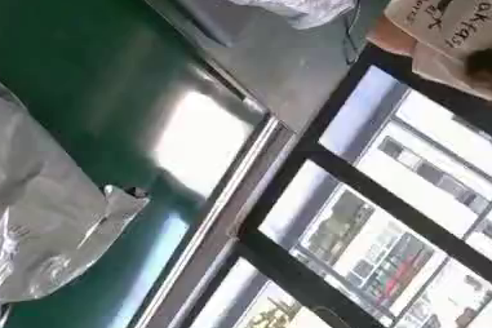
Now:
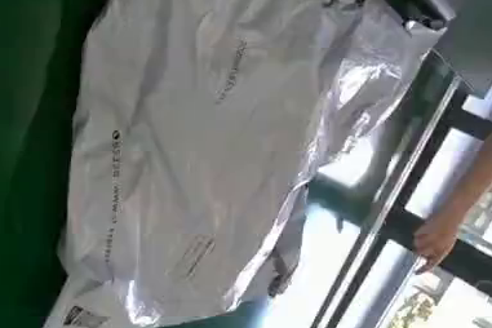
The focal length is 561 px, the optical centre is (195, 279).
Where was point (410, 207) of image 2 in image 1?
[263, 227]
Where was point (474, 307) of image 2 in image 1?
out of view
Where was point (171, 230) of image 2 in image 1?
out of view
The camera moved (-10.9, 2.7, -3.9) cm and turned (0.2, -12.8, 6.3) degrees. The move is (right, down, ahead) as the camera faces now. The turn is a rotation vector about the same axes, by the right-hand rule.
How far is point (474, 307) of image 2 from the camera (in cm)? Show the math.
Match in image 1: out of view, so can't triangulate
Depth by eye ~ 286.0 cm
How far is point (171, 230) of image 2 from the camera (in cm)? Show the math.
Match in image 1: out of view, so can't triangulate
Depth by eye ~ 43.0 cm
